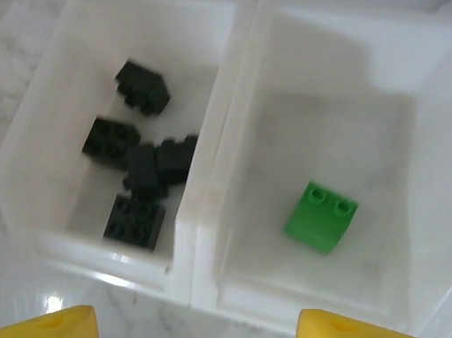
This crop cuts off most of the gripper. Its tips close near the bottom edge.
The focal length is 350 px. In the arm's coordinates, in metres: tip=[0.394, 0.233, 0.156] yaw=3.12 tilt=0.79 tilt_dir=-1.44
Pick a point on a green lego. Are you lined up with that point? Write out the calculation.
Green lego: pixel (320, 220)
Where the gripper would land if lowered straight down: (227, 320)
Offset right in the picture ~ 0.056 m
Offset up in the picture ~ 0.057 m
Picture right, in the arm's axes = (cos(yaw), sin(yaw)) = (cos(3.12), sin(3.12)) = (-1.000, 0.022)
Picture up, in the arm's axes = (-sin(yaw), cos(yaw)) = (-0.022, -1.000)
Move = offset right * picture right + offset up * picture up = 0.056 * (-1.000, 0.022) + 0.057 * (-0.022, -1.000) = (-0.057, -0.056) m
Goal = tip + move = (0.394, 0.233) + (-0.057, -0.056) = (0.337, 0.177) m
Distance to move = sqrt((-0.057)**2 + (-0.056)**2) = 0.080 m
Lined up (within 0.02 m)? 0.080 >= 0.02, so no
